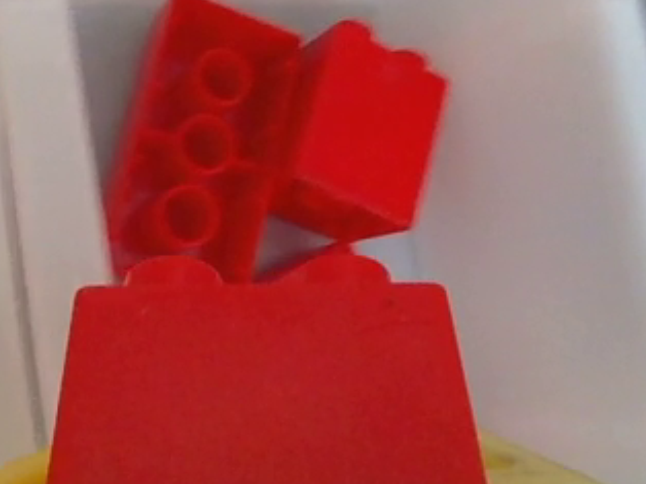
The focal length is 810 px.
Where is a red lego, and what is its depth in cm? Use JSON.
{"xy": [264, 470], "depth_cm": 5.9}
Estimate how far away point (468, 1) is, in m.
0.175
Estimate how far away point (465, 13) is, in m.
0.176
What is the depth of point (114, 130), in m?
0.176
